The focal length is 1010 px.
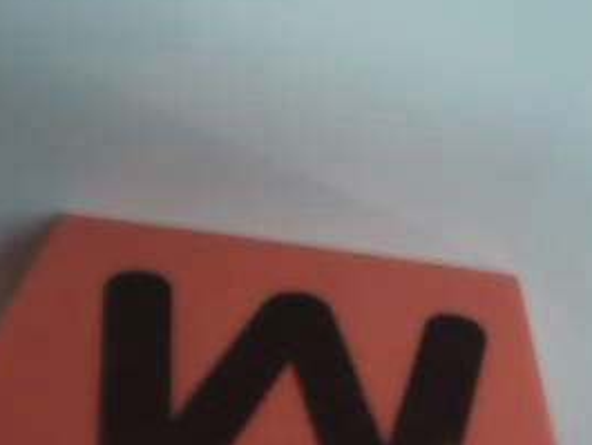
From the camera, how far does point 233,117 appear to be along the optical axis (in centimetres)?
11.1

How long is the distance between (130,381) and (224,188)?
1.18 inches

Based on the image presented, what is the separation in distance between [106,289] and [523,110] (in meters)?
0.05

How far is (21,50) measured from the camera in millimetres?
109

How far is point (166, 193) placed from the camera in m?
0.12

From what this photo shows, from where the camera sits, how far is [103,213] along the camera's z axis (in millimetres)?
118

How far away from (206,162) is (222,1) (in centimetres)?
1.9

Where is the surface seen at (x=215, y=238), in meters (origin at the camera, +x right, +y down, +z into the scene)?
(-0.009, 0.002, 0.116)

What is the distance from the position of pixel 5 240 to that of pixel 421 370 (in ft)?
0.17

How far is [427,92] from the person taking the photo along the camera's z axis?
0.11 metres

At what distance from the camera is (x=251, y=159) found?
114mm

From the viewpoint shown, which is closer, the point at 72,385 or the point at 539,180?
the point at 72,385

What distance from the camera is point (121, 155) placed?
0.11 metres

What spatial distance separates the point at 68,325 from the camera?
9.8cm

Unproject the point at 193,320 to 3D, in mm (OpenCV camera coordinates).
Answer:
(-10, 10, 101)

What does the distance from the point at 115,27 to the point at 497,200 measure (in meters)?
0.05

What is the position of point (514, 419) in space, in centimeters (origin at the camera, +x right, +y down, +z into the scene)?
(2.1, 1.9, 9.7)

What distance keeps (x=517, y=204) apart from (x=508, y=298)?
0.01 metres

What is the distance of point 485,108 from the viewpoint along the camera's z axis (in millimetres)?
109
